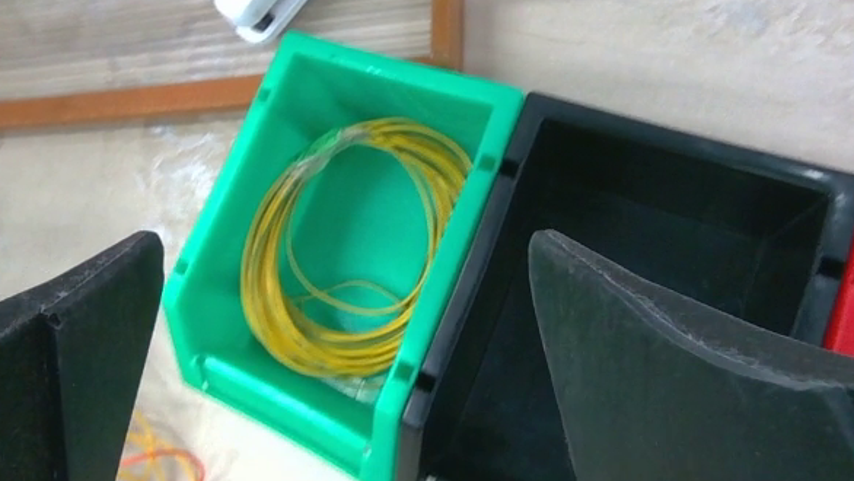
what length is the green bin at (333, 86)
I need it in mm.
Approx. 181 millimeters

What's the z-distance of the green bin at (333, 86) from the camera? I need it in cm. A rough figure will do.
Approx. 32 centimeters

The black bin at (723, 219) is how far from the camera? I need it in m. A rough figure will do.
Approx. 0.28 meters

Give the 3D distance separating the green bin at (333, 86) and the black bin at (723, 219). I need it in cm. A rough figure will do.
Approx. 19 centimeters

